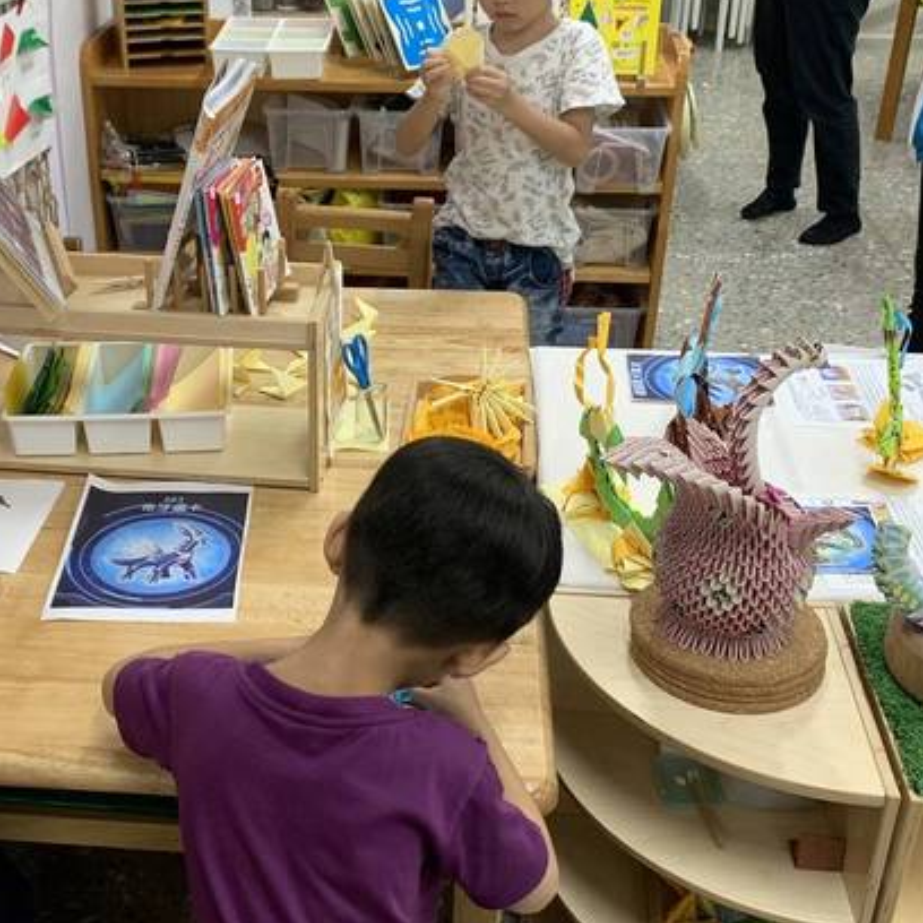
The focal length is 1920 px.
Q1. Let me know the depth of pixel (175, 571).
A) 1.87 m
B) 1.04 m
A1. A

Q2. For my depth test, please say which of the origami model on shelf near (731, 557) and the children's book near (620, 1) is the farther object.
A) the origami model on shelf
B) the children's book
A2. B

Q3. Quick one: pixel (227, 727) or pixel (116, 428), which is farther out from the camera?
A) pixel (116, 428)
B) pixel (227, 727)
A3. A

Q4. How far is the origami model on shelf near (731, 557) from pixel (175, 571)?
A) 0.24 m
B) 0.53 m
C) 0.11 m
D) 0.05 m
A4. B

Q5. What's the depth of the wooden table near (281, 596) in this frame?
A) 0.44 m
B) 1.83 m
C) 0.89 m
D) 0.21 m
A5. B

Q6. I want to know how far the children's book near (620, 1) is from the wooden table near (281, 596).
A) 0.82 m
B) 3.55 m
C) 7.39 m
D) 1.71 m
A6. D

